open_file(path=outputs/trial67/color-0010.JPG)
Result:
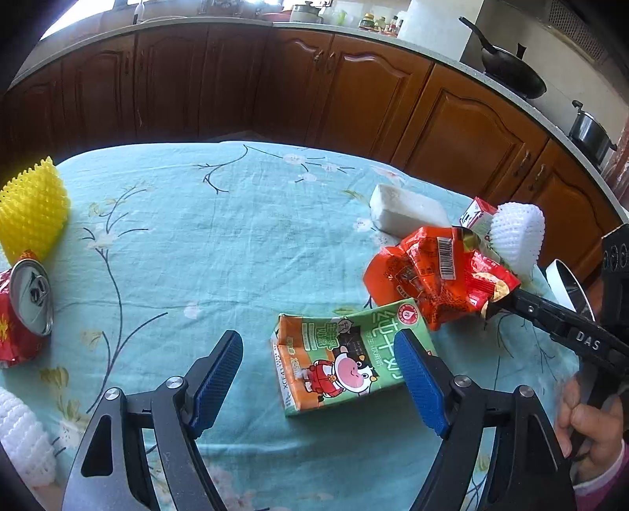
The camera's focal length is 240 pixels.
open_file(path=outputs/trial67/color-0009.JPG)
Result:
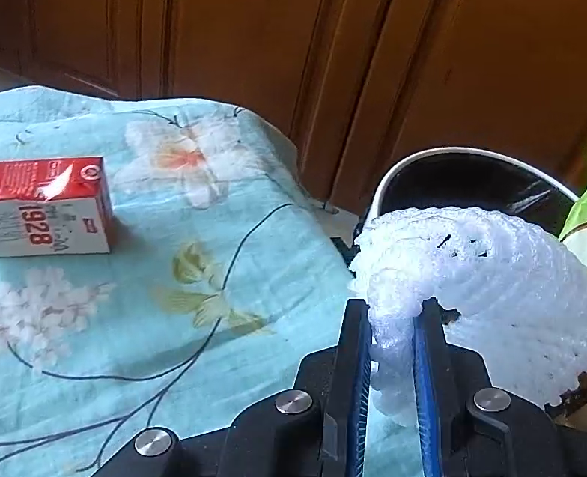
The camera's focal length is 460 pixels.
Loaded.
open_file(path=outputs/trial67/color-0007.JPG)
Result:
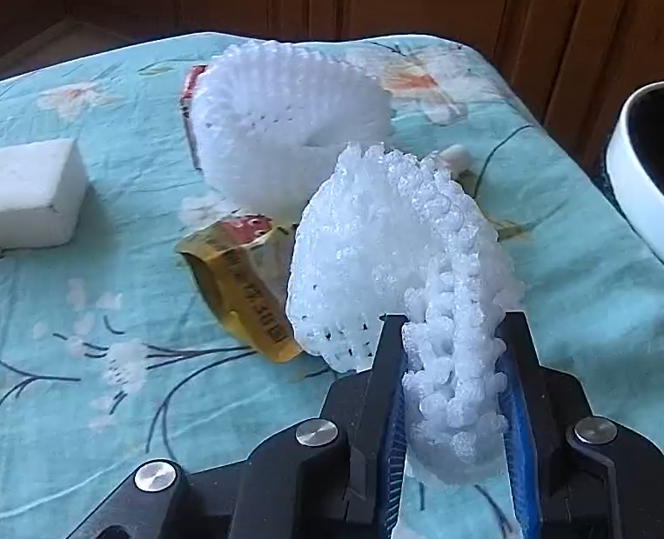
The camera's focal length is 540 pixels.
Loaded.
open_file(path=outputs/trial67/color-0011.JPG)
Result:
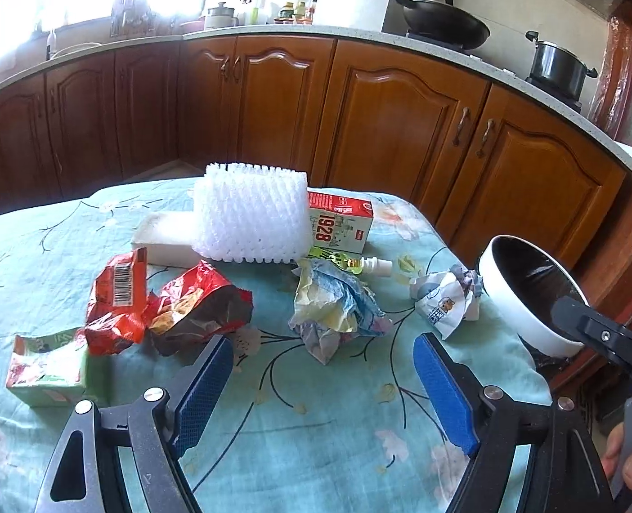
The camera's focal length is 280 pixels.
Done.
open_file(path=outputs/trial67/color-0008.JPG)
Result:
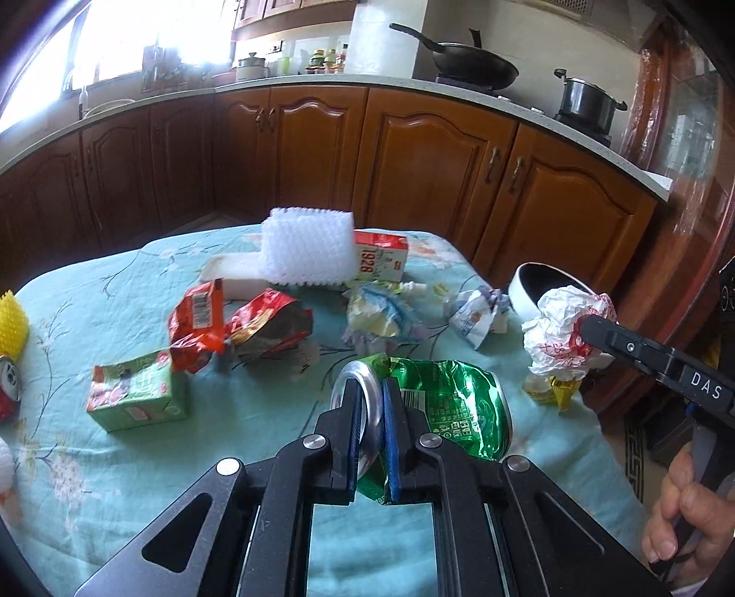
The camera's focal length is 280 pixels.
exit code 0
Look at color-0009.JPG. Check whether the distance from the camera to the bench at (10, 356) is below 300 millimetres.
Yes.
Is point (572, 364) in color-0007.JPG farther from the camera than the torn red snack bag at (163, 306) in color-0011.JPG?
Yes.
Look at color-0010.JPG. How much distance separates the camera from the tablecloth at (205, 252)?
About 178 millimetres.
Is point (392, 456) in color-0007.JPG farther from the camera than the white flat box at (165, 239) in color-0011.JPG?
No.
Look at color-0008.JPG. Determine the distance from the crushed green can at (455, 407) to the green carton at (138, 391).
About 234 millimetres.
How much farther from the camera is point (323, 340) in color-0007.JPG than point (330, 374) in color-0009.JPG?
53 millimetres.
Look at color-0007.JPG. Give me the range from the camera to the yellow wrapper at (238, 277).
About 210 millimetres.
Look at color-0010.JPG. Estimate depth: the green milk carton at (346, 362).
About 113 millimetres.
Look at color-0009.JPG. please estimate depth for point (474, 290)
About 112 millimetres.
